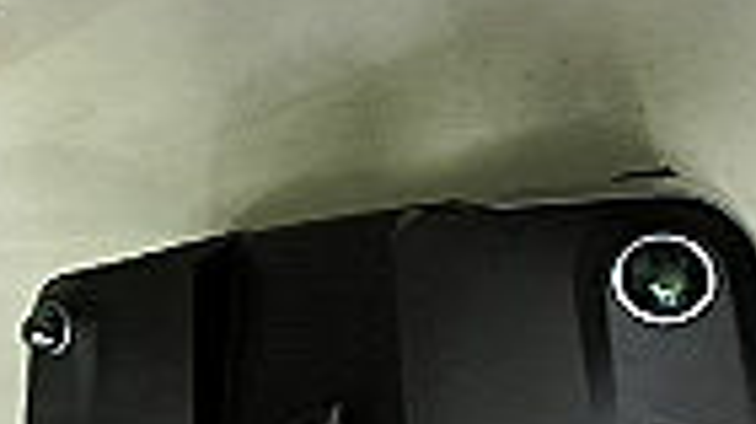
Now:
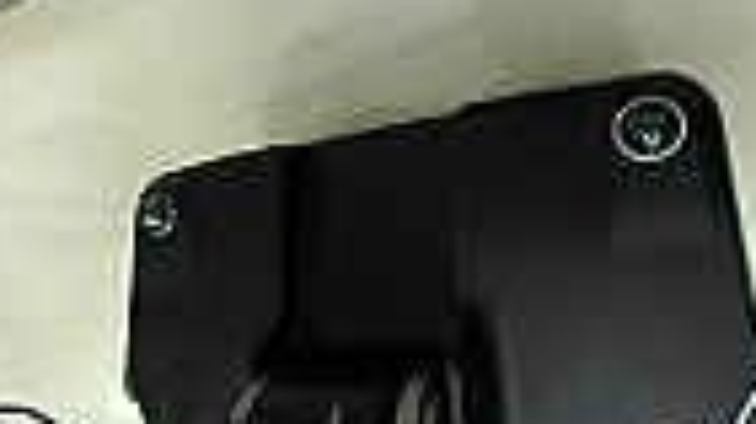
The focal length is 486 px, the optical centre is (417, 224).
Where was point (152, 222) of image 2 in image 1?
[44, 340]
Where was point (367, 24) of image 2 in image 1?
[323, 64]
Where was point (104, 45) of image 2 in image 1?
[34, 81]
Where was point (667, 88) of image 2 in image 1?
[686, 220]
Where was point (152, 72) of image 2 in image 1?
[86, 113]
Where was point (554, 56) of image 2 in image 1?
[540, 107]
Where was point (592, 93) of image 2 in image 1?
[585, 213]
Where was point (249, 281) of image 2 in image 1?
out of view
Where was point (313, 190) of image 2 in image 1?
[240, 301]
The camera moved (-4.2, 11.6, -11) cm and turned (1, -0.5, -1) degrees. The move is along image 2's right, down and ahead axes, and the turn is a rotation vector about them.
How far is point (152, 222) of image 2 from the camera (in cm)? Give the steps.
In image 1: (44, 340)
Lens distortion: small
With the camera's turn undone = (44, 340) rotated by (-1, 0.5, 1) degrees = (47, 342)
Shift in y = 342 - 222 = 120 px
Pixels from centre = 342 - 224 = 118 px
Depth = (focal length × move down - pixels from centre × move ahead) / shift = (486 × 11.6 - 118 × (-11)) / 120 = (5637.6 - (-1298)) / 120 = 6935.6 / 120 = 57.8 cm
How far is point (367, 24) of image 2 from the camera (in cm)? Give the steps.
In image 1: (323, 64)
Lens distortion: small
With the camera's turn undone = (323, 64) rotated by (-1, 0.5, 1) degrees = (331, 72)
Shift in y = 72 - 24 = 48 px
Pixels from centre = 72 - 224 = -152 px
Depth = (focal length × move down - pixels from centre × move ahead) / shift = (486 × 11.6 - (-152) × (-11)) / 48 = (5637.6 - 1672) / 48 = 3965.6 / 48 = 82.6 cm
